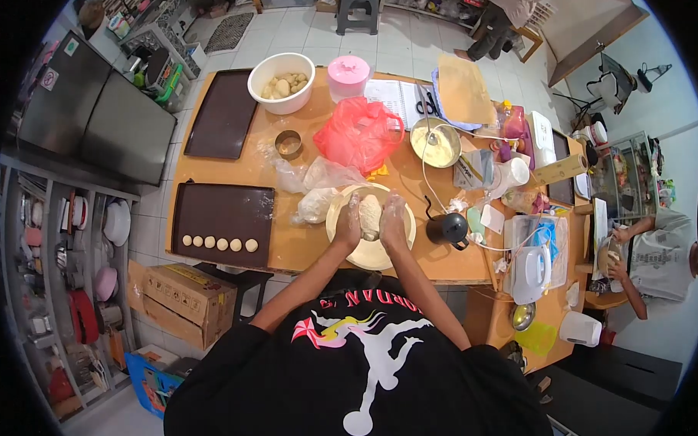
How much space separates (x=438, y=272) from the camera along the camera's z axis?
2.259ft

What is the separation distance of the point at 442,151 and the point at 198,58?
2.09 m

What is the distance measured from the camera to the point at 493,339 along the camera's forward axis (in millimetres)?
671

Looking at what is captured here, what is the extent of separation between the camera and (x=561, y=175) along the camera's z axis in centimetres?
54.3

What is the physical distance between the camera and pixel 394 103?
0.73 m

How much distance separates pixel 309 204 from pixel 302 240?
117mm

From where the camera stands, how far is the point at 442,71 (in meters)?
0.70

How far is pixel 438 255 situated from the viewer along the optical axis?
2.284 ft

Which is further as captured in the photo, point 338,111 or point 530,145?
point 530,145

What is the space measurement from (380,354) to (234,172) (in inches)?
26.29

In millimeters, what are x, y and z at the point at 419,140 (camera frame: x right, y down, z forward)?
(218, -242, 686)

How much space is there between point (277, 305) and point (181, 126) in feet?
5.94

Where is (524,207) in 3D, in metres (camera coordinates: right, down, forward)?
(0.582, -0.039, 0.628)

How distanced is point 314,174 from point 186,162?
0.48m

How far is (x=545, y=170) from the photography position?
0.60 metres

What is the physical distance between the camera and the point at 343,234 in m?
0.45

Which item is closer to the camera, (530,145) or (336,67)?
(336,67)

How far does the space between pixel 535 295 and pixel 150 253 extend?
2.20 meters

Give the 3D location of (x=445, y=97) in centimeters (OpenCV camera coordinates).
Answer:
(33.2, -42.0, 69.2)

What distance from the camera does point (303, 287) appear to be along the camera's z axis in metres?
0.41
